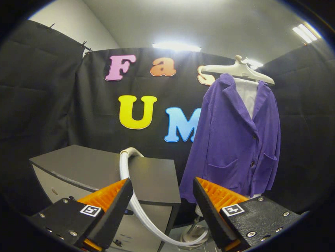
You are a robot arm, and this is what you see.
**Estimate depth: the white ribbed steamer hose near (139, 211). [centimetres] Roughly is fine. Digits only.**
20

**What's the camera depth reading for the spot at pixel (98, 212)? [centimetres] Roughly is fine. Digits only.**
6

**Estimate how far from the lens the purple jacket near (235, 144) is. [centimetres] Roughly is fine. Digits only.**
43

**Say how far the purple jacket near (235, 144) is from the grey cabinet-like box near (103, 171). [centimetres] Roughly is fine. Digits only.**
47

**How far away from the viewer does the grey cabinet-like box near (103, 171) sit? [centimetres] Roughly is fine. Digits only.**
35

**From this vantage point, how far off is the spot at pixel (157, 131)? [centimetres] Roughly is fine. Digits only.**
103

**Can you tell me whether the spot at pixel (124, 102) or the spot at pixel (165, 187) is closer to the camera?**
spot at pixel (165, 187)

